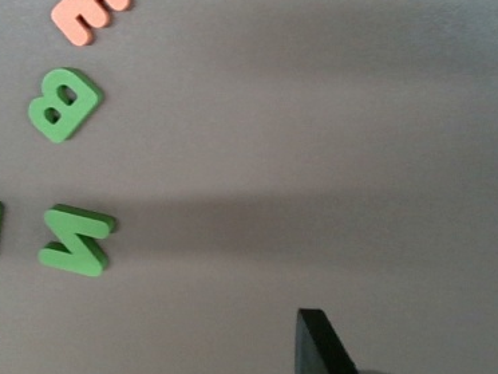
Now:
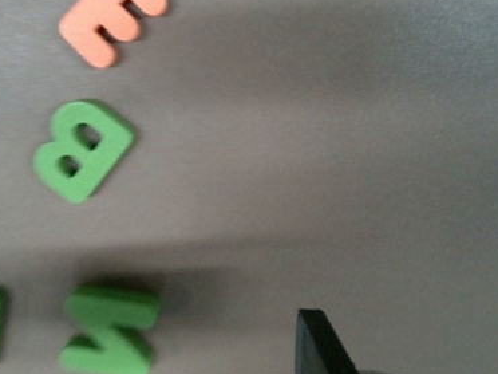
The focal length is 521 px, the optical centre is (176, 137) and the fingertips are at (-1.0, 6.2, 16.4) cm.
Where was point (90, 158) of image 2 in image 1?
[68, 111]
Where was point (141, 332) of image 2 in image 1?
[99, 241]
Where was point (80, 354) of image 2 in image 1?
[54, 254]
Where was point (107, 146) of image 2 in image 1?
[80, 103]
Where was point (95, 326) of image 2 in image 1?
[65, 235]
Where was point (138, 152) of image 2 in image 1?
[104, 109]
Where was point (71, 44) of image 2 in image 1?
[59, 27]
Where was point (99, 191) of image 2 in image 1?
[74, 135]
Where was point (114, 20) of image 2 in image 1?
[90, 12]
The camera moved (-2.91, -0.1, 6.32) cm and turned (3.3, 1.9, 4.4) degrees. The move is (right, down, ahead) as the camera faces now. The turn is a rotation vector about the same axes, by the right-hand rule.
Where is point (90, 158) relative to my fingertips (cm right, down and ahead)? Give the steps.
Same point in image 1: (68, 111)
Lens distortion: small
Without the rotation = (68, 111) rotated by (-3.3, -1.9, -4.4) degrees = (49, 150)
Parallax in x = 49 - 90 = -41 px
Pixels from centre = 49 - 176 = -127 px
Depth = (focal length * move right - pixels from centre * move ahead) / parallax = (521 * (-2.91) - (-127) * 6.32) / (-41) = (-1516.11 - (-802.64)) / (-41) = -713.47 / (-41) = 17.4 cm
Right of the camera = (x - centre x) * depth / focal length = (90 - 176) * 17.4 / 521 = -2.9 cm
Down from the camera = (y - centre y) * depth / focal length = (158 - 137) * 17.4 / 521 = 0.7 cm
From the fingertips = (right, down, depth) - fingertips = (-2.9, 0.7, 17.4) - (-1.0, 6.2, 16.4) = (-1.9, -5.5, 1.0) cm
If I closed now, would that point be between the fingertips? no
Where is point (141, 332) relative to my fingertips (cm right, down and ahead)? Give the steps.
Same point in image 1: (99, 241)
Lens distortion: small
Without the rotation = (99, 241) rotated by (-3.3, -1.9, -4.4) degrees = (90, 280)
Parallax in y = 280 - 332 = -52 px
Pixels from centre = 280 - 137 = 143 px
Depth = (focal length * move down - pixels from centre * move ahead) / parallax = (521 * (-0.1) - 143 * 6.32) / (-52) = (-52.1 - 903.76) / (-52) = -955.86 / (-52) = 18.4 cm
Right of the camera = (x - centre x) * depth / focal length = (141 - 176) * 18.4 / 521 = -1.2 cm
Down from the camera = (y - centre y) * depth / focal length = (332 - 137) * 18.4 / 521 = 6.9 cm
From the fingertips = (right, down, depth) - fingertips = (-1.2, 6.9, 18.4) - (-1.0, 6.2, 16.4) = (-0.2, 0.7, 2.0) cm
If I closed now, would that point be between the fingertips? no
